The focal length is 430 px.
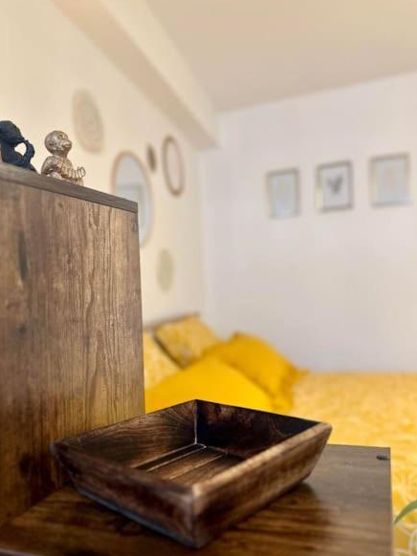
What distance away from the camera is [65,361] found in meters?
0.71

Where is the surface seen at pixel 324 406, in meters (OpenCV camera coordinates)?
(0.53, 0.59, 1.97)

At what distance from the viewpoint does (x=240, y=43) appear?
2407 mm

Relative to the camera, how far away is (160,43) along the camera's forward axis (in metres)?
2.21

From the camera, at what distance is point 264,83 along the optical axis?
2.92 metres

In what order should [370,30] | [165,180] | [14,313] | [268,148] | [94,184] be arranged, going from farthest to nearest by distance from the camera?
[268,148] > [165,180] > [370,30] > [94,184] > [14,313]

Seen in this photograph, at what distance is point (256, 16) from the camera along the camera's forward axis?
7.13ft

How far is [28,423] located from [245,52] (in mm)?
2461

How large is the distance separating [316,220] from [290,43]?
1231 mm

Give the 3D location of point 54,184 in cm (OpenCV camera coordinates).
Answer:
(-25, -15, 70)

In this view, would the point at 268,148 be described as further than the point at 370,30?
Yes

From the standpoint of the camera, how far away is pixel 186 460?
0.77m

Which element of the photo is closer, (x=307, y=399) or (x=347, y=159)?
(x=307, y=399)

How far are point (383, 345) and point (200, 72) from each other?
7.26ft

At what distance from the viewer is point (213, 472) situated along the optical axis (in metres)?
0.72

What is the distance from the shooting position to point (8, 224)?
61 centimetres

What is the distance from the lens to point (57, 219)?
70 cm

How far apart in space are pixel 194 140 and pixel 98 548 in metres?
3.07

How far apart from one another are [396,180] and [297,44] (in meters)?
1.16

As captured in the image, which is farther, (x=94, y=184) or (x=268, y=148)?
(x=268, y=148)

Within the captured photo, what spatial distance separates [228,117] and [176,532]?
329 cm

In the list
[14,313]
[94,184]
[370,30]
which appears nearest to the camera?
[14,313]

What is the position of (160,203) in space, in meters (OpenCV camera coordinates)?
(-0.30, -0.47, 2.69)
